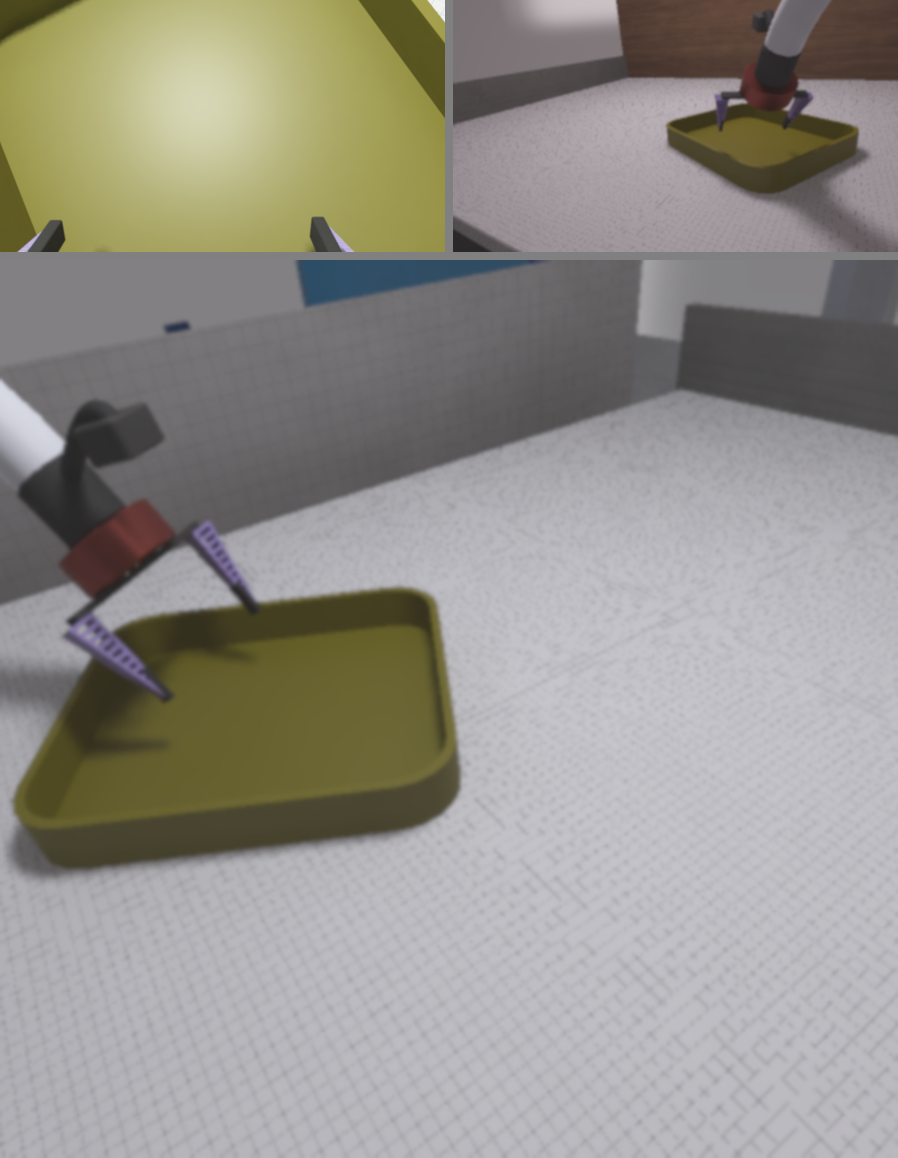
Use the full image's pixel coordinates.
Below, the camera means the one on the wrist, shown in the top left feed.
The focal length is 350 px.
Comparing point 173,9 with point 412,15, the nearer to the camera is point 412,15.
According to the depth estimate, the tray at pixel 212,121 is 8.3 inches from the camera.
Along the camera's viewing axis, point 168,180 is 8.1 inches out.
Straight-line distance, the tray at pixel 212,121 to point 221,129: 0.3 inches.
